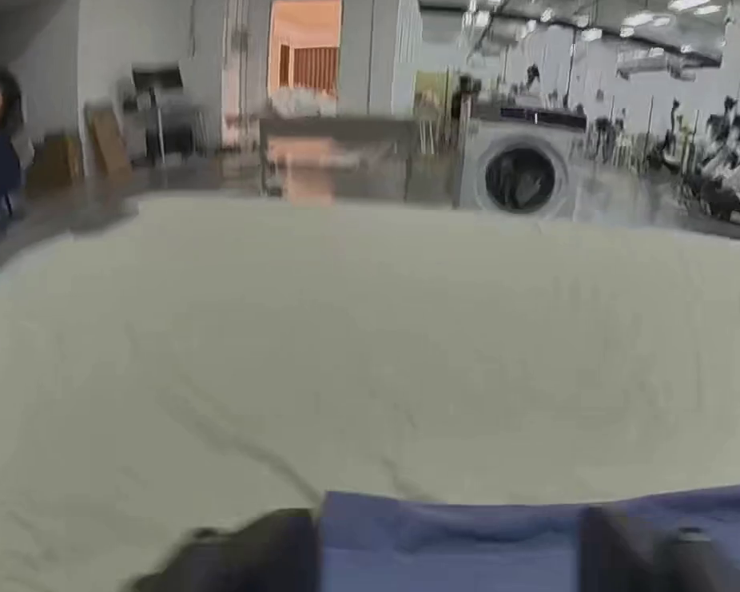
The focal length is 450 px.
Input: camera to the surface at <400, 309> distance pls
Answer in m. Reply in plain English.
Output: The z-distance from the camera to the surface at <400, 309> is 0.54 m.
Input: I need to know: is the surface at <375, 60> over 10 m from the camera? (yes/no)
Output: No
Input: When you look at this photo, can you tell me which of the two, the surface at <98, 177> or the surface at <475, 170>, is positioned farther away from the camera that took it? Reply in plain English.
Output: In terms of distance to the camera, between the surface at <98, 177> and the surface at <475, 170> the larger belongs to the surface at <98, 177>.
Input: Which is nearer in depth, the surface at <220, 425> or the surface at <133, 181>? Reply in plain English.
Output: Looking at the surface at <220, 425> and the surface at <133, 181>, what sits nearer the lens is the surface at <220, 425>.
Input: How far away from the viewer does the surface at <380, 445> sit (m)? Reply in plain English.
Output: From where the picture was taken, the surface at <380, 445> is about 0.33 m away.
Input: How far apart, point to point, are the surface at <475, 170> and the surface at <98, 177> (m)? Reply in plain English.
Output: The estimated distance from the surface at <98, 177> to the surface at <475, 170> is 4.73 m.
